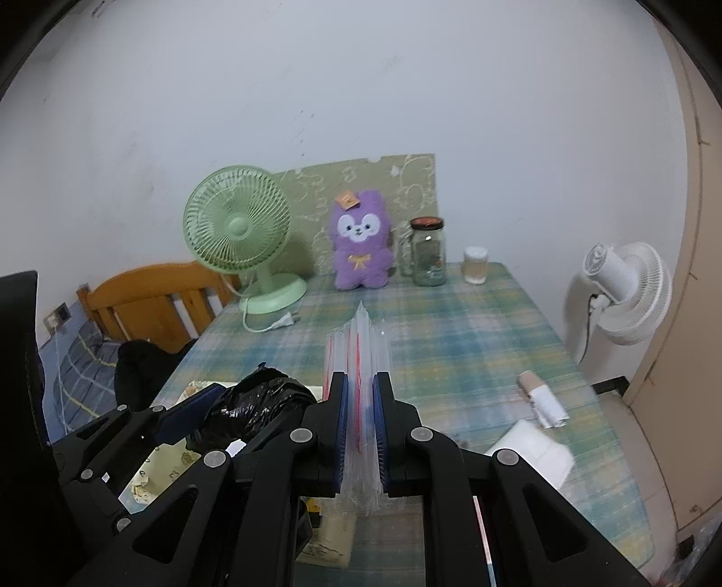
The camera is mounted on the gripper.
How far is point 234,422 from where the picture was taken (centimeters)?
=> 12.6 centimeters.
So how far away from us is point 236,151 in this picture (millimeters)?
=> 557 millimeters.
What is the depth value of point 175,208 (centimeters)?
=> 63.5 centimeters.
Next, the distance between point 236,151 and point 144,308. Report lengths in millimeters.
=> 664 millimeters.
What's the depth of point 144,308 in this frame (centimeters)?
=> 80.0 centimeters.
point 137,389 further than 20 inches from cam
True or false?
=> True.
